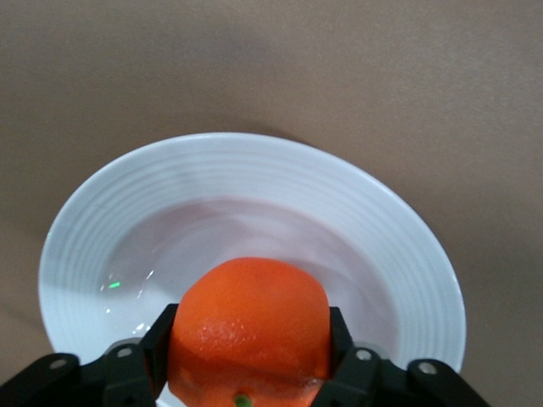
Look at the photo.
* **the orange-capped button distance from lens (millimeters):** orange-capped button not visible
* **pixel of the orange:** (249, 326)
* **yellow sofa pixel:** not in the image
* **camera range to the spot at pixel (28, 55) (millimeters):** 159
